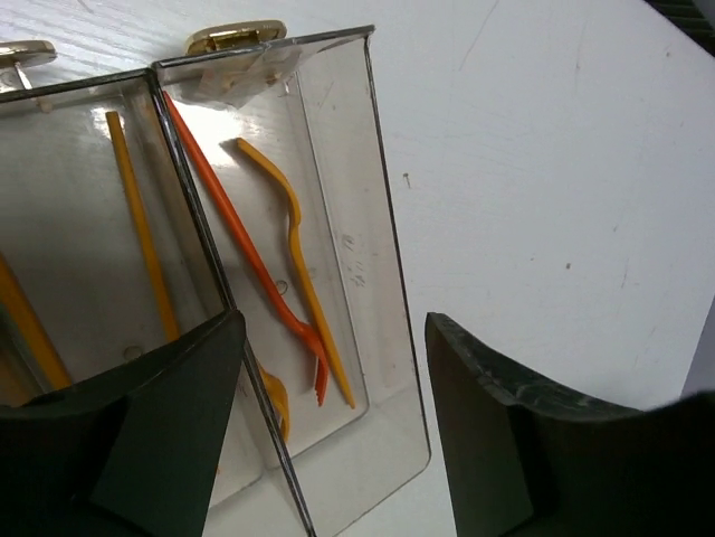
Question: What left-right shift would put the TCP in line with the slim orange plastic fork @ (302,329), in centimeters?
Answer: 2.1 cm to the left

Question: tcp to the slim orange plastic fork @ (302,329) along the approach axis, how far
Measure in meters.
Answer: 0.048 m

